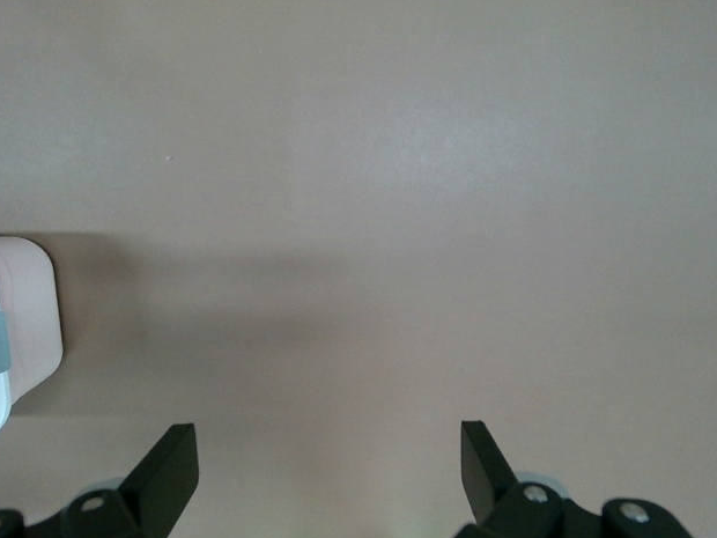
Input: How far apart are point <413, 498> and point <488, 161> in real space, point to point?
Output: Around 48.2 cm
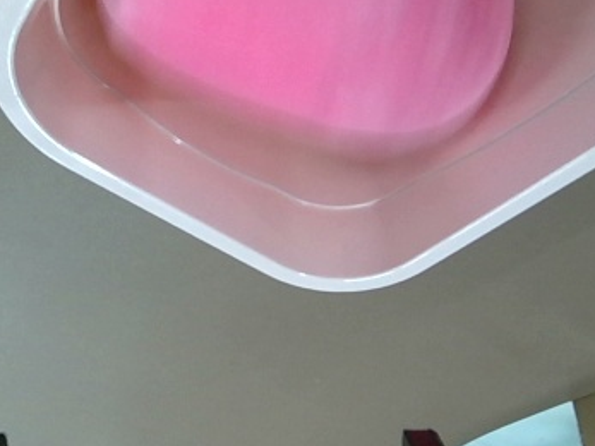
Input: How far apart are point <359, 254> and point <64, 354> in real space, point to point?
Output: Around 44.6 cm
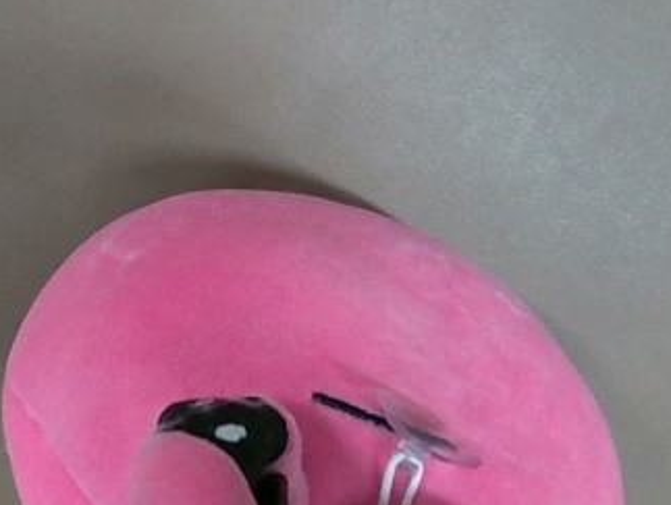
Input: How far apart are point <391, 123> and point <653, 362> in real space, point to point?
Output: Around 13.0 cm
